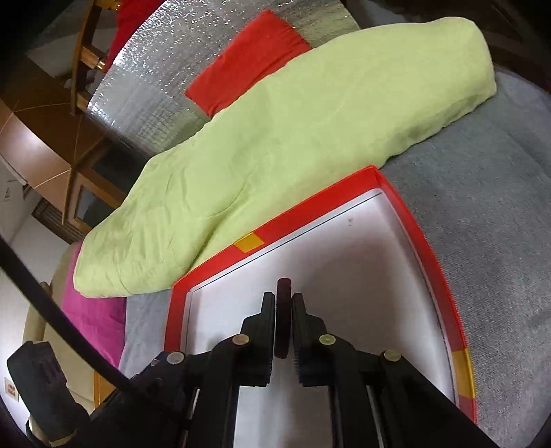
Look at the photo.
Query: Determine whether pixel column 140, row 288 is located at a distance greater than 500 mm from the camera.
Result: No
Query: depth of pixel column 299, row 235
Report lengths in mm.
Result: About 182 mm
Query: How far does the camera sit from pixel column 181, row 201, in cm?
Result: About 25.1 cm
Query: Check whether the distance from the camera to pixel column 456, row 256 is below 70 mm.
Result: No
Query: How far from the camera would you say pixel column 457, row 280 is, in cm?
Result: About 9.4 cm
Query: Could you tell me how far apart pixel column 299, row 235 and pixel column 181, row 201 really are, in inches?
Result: About 6.6 in
